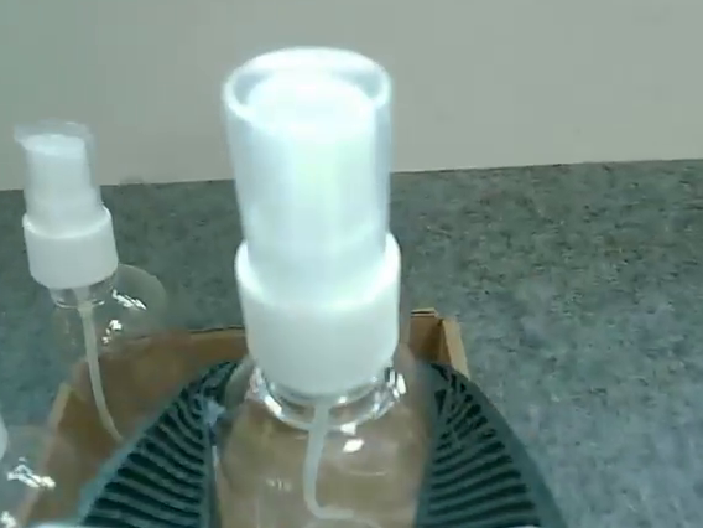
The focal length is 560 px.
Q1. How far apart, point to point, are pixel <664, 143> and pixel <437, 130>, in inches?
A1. 5 in

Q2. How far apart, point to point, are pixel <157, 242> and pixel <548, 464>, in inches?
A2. 10 in

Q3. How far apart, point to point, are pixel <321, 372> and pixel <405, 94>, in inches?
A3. 10 in

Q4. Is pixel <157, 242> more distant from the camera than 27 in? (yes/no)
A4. no

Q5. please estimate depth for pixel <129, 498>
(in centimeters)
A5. 8 cm

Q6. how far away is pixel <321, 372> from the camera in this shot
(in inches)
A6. 4 in

